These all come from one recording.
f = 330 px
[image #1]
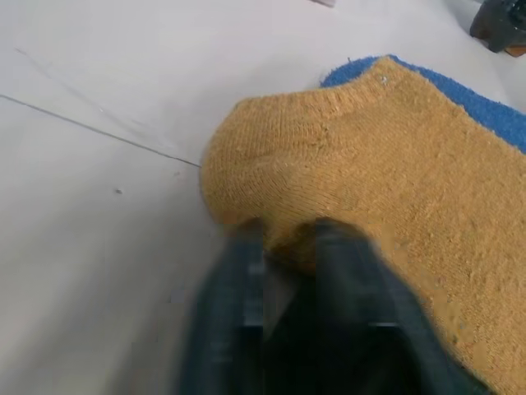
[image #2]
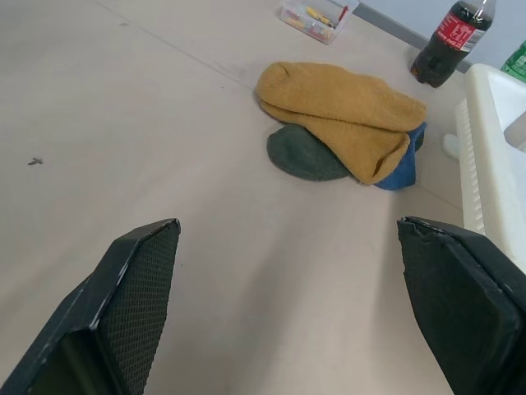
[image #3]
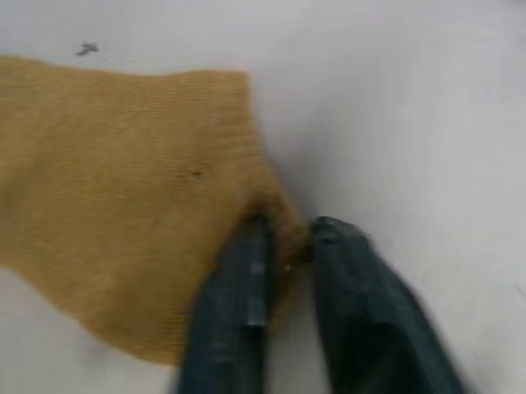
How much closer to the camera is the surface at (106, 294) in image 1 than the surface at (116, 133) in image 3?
2.4 centimetres

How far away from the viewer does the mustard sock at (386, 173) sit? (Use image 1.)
Around 10.7 centimetres

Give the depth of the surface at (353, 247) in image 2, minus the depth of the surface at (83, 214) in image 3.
15.5 centimetres

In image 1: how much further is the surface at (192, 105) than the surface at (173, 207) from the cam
Around 3.2 centimetres

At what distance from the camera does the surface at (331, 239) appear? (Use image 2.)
Around 25.7 centimetres

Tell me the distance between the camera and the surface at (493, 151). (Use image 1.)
Around 11.7 centimetres

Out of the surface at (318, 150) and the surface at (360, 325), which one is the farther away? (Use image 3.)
The surface at (318, 150)

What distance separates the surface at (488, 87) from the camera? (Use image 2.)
Around 28.7 centimetres

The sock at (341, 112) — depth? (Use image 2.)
Around 31.6 centimetres

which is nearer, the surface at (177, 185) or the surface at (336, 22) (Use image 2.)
The surface at (177, 185)

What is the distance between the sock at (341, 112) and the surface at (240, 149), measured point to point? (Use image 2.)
Around 10.7 centimetres

